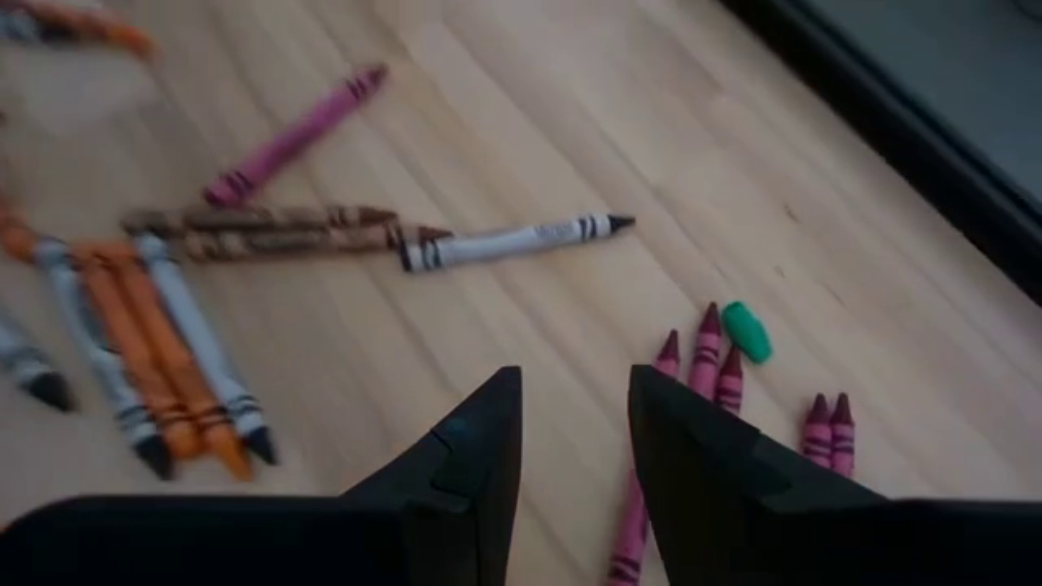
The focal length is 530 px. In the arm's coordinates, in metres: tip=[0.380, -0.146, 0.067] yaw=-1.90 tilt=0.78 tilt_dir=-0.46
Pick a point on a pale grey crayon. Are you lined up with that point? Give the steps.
Pale grey crayon: at (508, 243)
Spot straight below the gripper: (530, 438)
Offset right in the image: about -0.009 m
Offset up in the image: about 0.072 m
Image right, in the arm's axes = (cos(yaw), sin(yaw)) = (cos(-1.90), sin(-1.90)) = (-0.323, -0.946)
Image up, in the arm's axes = (-sin(yaw), cos(yaw)) = (0.946, -0.323)
Move = offset right * image right + offset up * image up = -0.009 * (-0.323, -0.946) + 0.072 * (0.946, -0.323) = (0.071, -0.015) m
Target = tip + move = (0.380, -0.146) + (0.071, -0.015) = (0.451, -0.161) m
Length of the move = sqrt(0.071^2 + (-0.015)^2) = 0.073 m
Lined up (within 0.02 m)? 0.073 >= 0.02, so no
